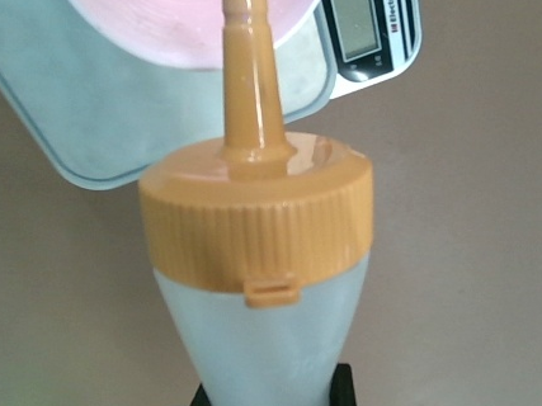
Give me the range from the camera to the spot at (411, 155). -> 32.8 centimeters.
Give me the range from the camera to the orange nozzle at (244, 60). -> 10.5 centimeters.
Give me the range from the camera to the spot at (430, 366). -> 47.0 centimeters.
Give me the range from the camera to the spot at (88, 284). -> 33.5 centimeters.
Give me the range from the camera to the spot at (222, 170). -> 10.1 centimeters.
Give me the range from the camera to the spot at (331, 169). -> 9.8 centimeters.
